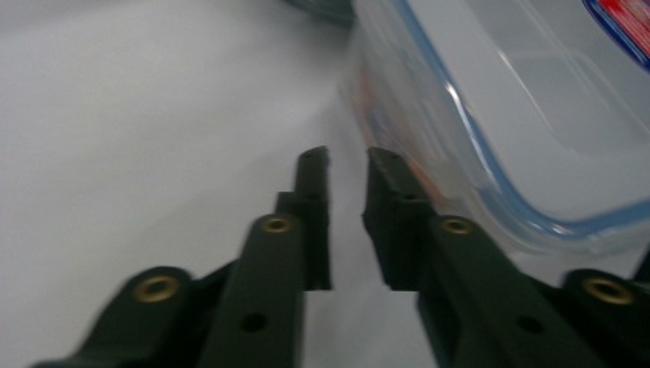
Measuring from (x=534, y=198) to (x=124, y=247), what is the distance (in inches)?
7.38

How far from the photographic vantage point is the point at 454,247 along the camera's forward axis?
66 mm

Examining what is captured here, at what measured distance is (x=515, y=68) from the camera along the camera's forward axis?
0.213 metres

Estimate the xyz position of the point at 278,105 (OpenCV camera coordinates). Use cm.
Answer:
(-2.3, -3.9, 16.2)

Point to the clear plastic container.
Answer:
(521, 115)

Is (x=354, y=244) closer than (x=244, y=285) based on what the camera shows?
No

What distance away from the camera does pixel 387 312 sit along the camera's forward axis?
0.417 ft

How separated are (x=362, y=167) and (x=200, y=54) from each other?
100 mm

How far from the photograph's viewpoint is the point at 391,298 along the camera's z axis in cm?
13.1

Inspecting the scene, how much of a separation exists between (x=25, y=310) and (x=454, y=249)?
13.1 cm

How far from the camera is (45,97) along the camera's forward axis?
140 millimetres

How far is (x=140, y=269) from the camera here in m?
0.117

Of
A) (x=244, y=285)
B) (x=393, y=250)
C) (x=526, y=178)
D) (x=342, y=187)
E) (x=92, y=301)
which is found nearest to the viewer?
(x=244, y=285)

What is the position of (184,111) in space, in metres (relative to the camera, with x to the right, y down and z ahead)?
(-0.064, -0.033, 0.150)

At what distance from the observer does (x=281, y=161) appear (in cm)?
14.8

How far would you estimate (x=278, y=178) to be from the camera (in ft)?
0.472

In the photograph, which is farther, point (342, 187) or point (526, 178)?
point (526, 178)
